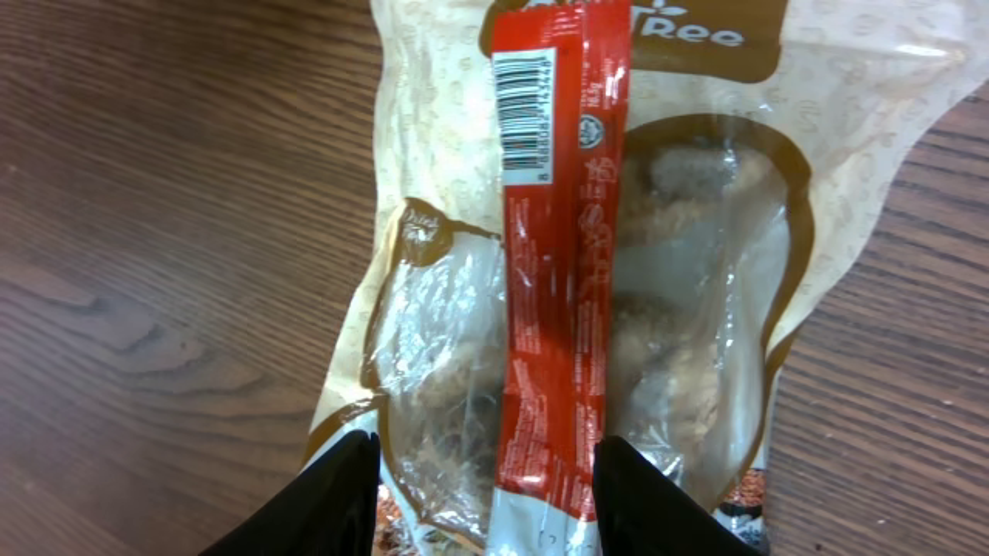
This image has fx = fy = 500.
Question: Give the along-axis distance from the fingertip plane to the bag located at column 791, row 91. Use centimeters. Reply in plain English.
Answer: Depth-wise, along the approach, the bag located at column 791, row 91 lies in front of the fingers by 4.7 cm.

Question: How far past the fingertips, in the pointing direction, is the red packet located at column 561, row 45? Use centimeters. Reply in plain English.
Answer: The approach depth from the fingertips to the red packet located at column 561, row 45 is about 5.5 cm.

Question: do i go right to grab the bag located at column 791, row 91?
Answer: Yes

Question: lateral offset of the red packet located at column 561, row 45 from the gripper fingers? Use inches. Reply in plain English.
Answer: The lateral move that lines the hand up with the red packet located at column 561, row 45 is 0.6 in right.

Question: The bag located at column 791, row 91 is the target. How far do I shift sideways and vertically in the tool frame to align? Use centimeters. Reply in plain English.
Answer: The in-plane displacement from the gripper axis to the bag located at column 791, row 91 amounts to 6.7 cm right and 6.2 cm up.

